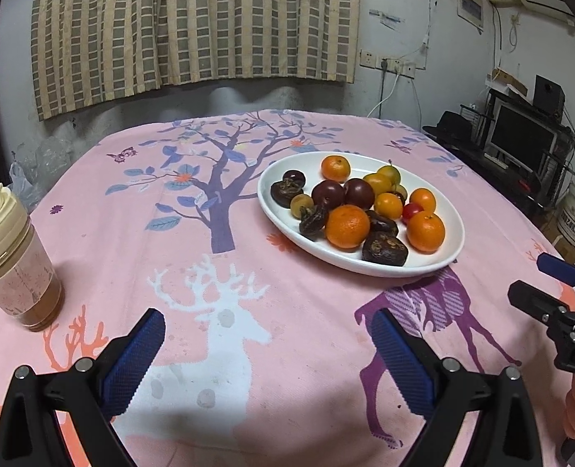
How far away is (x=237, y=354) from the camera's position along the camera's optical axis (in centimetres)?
16.3

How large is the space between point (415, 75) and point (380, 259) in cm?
133.5

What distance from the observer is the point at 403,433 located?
0.385ft

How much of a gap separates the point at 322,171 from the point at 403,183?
12.7 centimetres

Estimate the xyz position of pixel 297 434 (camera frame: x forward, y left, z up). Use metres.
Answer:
(0.121, -0.009, -0.122)

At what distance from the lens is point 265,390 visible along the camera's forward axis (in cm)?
14.3

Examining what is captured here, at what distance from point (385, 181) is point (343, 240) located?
13.4 centimetres

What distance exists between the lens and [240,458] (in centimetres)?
10.4

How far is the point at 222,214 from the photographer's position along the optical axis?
0.29 metres

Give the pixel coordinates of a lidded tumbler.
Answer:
(8, 258)

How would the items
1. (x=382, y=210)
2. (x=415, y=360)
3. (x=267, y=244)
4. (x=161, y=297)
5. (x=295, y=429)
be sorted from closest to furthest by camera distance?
(x=415, y=360)
(x=295, y=429)
(x=161, y=297)
(x=267, y=244)
(x=382, y=210)

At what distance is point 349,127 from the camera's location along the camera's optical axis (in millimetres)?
607

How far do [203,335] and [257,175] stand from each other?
0.26 meters

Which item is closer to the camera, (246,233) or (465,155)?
(246,233)

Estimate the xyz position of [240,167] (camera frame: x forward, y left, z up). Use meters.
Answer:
(0.388, 0.074, 0.104)

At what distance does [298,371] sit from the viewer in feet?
0.51

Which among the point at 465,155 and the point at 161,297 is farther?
the point at 465,155

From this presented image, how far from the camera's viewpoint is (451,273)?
238 mm
